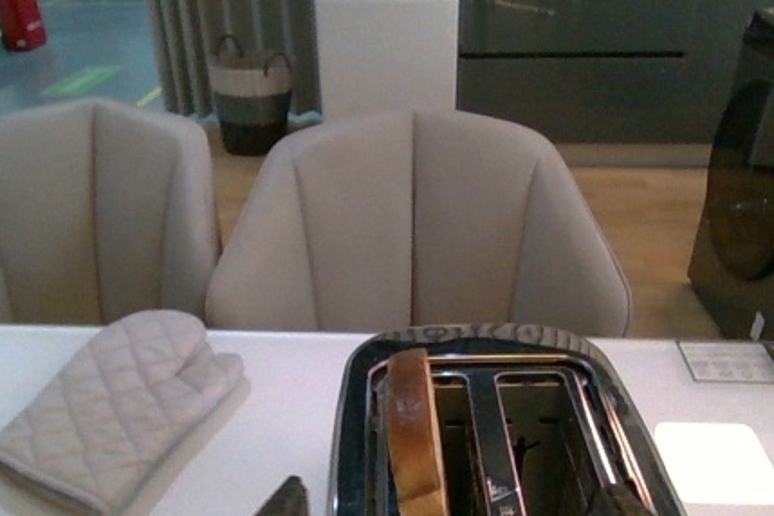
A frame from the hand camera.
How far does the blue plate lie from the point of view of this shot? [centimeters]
not visible
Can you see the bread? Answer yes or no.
yes
